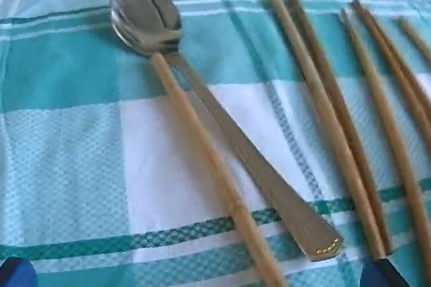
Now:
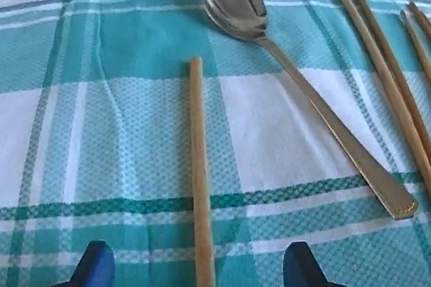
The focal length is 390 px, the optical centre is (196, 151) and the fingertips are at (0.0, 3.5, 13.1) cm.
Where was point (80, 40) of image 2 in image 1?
out of view
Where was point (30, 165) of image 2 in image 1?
out of view
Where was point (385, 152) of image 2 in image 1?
[307, 177]
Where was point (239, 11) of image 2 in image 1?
[147, 25]
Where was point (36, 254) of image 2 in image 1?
out of view
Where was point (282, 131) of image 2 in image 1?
[183, 161]
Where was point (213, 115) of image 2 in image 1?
[108, 146]
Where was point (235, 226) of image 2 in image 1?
[119, 274]
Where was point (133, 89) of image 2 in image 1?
[28, 122]
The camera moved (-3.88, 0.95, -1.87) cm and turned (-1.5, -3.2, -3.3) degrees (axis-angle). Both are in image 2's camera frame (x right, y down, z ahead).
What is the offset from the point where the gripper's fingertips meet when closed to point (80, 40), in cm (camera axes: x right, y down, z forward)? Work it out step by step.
In image 1: out of view, so can't triangulate
Depth by eye ≈ 23.0 cm
Right of the camera ≈ -7.3 cm
Down from the camera ≈ -6.9 cm
Offset = (right, down, depth) − fingertips = (-7.3, -6.9, 23.0) − (0.0, 3.5, 13.1) = (-7.3, -10.4, 9.9) cm
Between the fingers? no
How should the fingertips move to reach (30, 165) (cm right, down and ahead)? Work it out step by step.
In image 1: out of view, so can't triangulate
Depth by eye ≈ 17.2 cm
Right of the camera ≈ -7.8 cm
Down from the camera ≈ 0.7 cm
Offset = (right, down, depth) − fingertips = (-7.8, 0.7, 17.2) − (0.0, 3.5, 13.1) = (-7.8, -2.8, 4.1) cm
Between the fingers? no
